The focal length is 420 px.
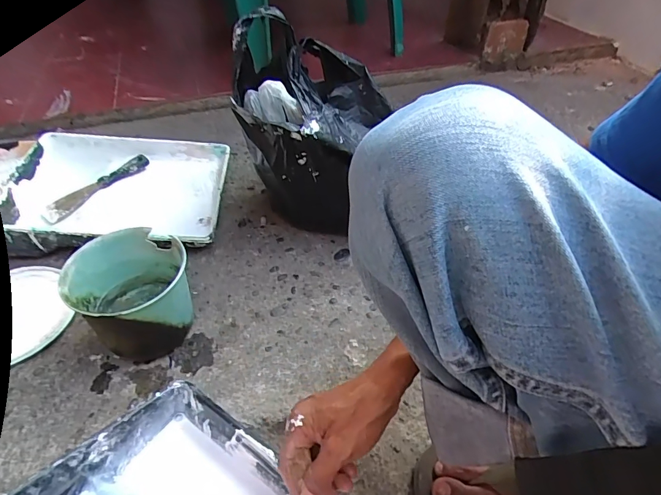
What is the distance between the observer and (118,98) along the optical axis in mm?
1056

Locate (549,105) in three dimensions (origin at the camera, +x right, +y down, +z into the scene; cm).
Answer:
(58.9, -38.1, 111.7)

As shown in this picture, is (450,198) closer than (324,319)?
Yes

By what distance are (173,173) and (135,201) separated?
0.102 metres

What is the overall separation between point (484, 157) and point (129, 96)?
1.108 m

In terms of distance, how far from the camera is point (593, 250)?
179 mm

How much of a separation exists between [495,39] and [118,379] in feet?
4.188

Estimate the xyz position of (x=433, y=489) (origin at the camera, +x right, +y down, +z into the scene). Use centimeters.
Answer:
(10.3, 24.2, 41.5)

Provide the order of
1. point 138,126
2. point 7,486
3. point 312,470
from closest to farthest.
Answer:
point 312,470 → point 7,486 → point 138,126

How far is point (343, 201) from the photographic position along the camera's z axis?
65.4cm

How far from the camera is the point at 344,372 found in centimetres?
53.9

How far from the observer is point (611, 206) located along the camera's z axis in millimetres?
187

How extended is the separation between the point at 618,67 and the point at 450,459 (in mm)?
1455

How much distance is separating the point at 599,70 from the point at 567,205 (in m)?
1.463

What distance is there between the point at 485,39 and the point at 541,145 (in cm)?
121.8

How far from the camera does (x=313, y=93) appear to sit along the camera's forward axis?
0.563 m

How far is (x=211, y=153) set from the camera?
86.3cm

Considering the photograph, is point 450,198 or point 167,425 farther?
point 167,425

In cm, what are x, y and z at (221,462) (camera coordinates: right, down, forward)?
(-11.3, 22.2, 43.0)

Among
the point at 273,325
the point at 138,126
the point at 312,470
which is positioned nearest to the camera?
the point at 312,470

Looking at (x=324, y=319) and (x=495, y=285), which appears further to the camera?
(x=324, y=319)

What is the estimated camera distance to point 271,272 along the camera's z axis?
668mm

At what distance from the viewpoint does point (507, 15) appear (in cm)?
121.7
